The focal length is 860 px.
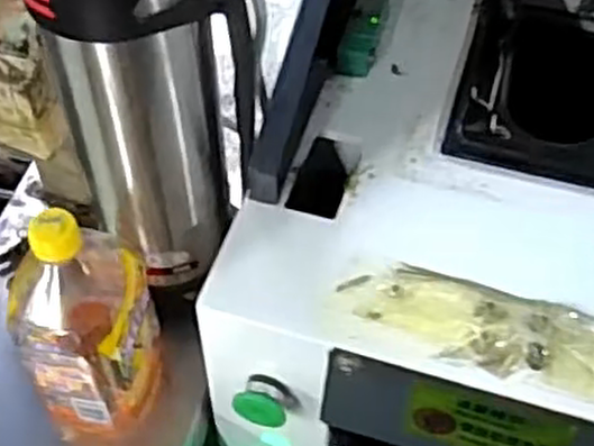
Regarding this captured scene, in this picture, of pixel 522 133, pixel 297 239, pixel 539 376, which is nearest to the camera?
pixel 539 376

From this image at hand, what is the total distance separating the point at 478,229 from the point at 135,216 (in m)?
0.256

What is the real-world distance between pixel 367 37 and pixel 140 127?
21.5cm

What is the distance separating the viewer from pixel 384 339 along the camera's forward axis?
541 mm

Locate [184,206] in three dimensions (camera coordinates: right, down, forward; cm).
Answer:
(-8.6, -1.3, 65.1)

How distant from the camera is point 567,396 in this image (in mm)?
527

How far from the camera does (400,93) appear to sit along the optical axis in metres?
0.684

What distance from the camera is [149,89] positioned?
55.6cm

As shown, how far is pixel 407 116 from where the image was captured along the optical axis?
0.669 metres

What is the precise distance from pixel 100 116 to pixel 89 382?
18.2 cm

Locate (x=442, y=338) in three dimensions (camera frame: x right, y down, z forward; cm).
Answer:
(9.1, 7.3, 54.0)

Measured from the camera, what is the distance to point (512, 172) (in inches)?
25.05

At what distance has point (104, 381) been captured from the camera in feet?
1.918

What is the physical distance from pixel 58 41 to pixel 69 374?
22.3 cm

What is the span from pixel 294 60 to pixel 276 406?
244 mm

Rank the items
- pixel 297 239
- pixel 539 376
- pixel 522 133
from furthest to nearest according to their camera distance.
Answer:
pixel 522 133, pixel 297 239, pixel 539 376

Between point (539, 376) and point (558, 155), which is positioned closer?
point (539, 376)

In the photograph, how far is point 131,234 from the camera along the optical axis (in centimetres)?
65.7

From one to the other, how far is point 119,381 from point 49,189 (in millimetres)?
267

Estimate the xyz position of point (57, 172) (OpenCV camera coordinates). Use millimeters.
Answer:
(-223, -47, 790)

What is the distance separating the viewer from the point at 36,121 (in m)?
0.635

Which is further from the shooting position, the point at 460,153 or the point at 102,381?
the point at 460,153

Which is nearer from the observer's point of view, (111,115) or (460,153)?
(111,115)
